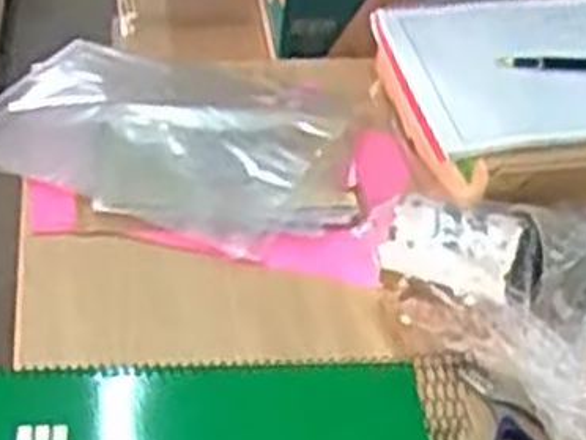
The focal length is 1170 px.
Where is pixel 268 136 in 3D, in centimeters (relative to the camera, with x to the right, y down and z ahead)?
(-2.4, -7.8, 111.5)

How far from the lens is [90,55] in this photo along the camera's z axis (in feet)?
4.032

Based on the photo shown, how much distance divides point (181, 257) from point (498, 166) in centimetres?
28.1

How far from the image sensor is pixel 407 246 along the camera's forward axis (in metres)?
0.899

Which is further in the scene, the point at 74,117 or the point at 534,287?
the point at 74,117

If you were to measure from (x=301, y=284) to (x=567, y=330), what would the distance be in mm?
231

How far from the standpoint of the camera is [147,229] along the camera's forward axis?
3.339ft

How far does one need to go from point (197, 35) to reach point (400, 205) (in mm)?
803

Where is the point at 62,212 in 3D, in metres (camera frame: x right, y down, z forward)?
(-0.203, -0.007, 1.027)

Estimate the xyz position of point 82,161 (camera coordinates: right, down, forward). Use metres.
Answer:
(-0.201, -0.056, 1.121)

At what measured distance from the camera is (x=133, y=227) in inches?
40.11

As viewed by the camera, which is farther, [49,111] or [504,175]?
[49,111]

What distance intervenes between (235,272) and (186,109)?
0.217 m

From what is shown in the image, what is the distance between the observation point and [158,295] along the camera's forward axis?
1016 mm

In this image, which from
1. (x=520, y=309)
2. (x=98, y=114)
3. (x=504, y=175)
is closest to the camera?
(x=520, y=309)

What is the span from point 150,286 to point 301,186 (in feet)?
0.541

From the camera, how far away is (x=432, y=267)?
89.2 cm

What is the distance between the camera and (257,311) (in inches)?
39.28

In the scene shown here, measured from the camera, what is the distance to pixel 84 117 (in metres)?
1.139

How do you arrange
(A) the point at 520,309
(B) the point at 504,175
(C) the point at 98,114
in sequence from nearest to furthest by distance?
(A) the point at 520,309 < (B) the point at 504,175 < (C) the point at 98,114

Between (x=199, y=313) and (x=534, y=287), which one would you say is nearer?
(x=534, y=287)

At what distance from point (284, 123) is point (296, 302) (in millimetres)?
229

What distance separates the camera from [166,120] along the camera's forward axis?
1141 millimetres
